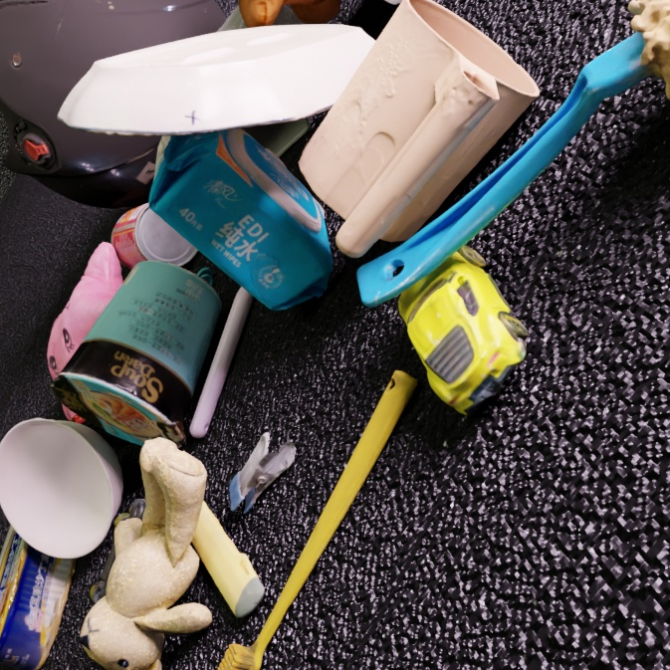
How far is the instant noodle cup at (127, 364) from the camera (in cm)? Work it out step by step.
Edge pixels: (162, 261), (114, 437)
Actual span ≈ 14.1 cm
Span in pixels = √((162 − 114)² + (437 − 261)²) = 182 px
Focal length ≈ 910 px
Depth = focal length × actual span ÷ span in pixels = 910 × 14.1 ÷ 182 = 70.5 cm
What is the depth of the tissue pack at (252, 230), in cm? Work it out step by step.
Edge pixels: (167, 140), (328, 281)
Actual span ≈ 13.9 cm
Span in pixels = √((328 − 167)² + (281 − 140)²) = 214 px
Depth = focal length × actual span ÷ span in pixels = 910 × 13.9 ÷ 214 = 59.1 cm
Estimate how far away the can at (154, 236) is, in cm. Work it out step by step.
Edge pixels: (124, 213), (182, 266)
Actual span ≈ 7.6 cm
Span in pixels = √((182 − 124)² + (266 − 213)²) = 79 px
Depth = focal length × actual span ÷ span in pixels = 910 × 7.6 ÷ 79 = 87.5 cm
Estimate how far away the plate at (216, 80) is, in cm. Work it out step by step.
Edge pixels: (64, 102), (362, 62)
Actual span ≈ 19.0 cm
Span in pixels = √((362 − 64)² + (102 − 62)²) = 301 px
Depth = focal length × actual span ÷ span in pixels = 910 × 19.0 ÷ 301 = 57.4 cm
